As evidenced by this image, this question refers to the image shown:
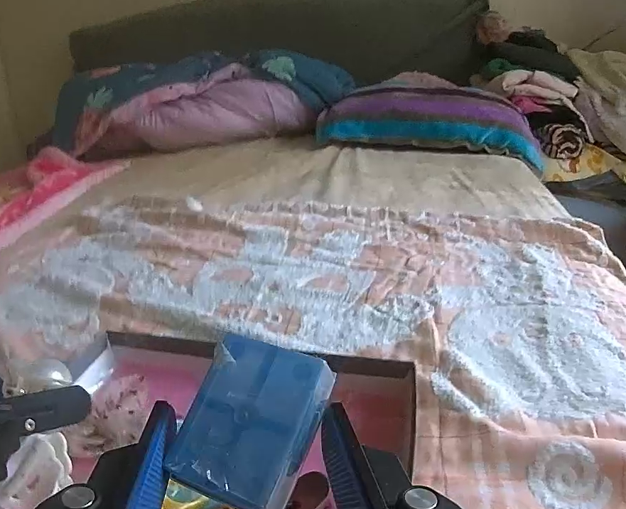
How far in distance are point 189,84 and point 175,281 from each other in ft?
3.184

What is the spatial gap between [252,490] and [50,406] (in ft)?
0.378

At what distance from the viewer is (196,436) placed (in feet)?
0.342

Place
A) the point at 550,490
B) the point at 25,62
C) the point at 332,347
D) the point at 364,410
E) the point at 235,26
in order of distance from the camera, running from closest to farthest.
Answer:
the point at 550,490 < the point at 364,410 < the point at 332,347 < the point at 235,26 < the point at 25,62

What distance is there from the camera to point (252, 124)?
1.306 meters

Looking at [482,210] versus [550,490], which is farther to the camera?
[482,210]

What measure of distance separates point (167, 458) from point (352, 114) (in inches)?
45.89

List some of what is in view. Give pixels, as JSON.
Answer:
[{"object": "tilted blue see-through box", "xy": [249, 424]}]

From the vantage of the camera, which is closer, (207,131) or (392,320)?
(392,320)

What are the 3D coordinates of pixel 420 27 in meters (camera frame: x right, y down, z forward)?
(0.512, -1.031, 1.752)

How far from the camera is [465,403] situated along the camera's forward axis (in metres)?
0.331

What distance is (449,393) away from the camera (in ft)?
1.129

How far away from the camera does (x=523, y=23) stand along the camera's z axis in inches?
68.09

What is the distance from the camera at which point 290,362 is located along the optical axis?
0.116 meters

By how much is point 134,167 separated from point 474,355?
1130 mm

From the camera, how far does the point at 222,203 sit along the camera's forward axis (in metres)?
0.804

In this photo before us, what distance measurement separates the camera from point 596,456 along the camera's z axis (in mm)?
256

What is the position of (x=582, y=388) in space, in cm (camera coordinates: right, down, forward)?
(25.7, 11.3, 33.8)
